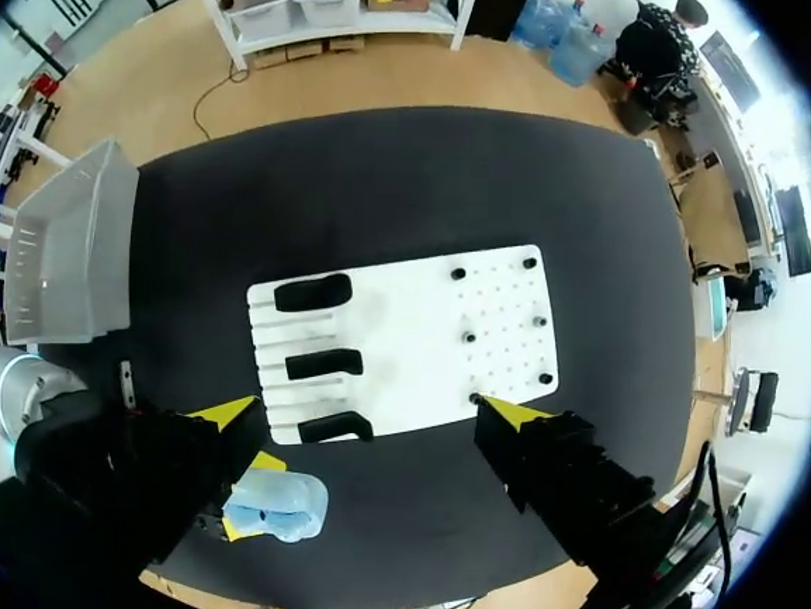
Depth comparison of the board and the case: the farther is the board.
The width of the board is 15.8 cm.
